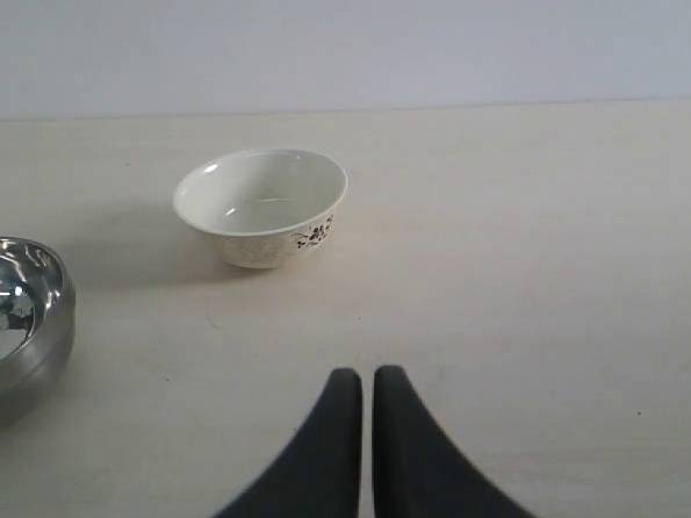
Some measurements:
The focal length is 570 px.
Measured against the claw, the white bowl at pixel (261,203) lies left.
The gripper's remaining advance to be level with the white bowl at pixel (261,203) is 35.8 centimetres.
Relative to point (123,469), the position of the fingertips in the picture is higher.
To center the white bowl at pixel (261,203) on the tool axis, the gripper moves 8.5 centimetres left and 5.3 centimetres down.
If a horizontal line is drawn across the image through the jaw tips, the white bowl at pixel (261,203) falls above it.
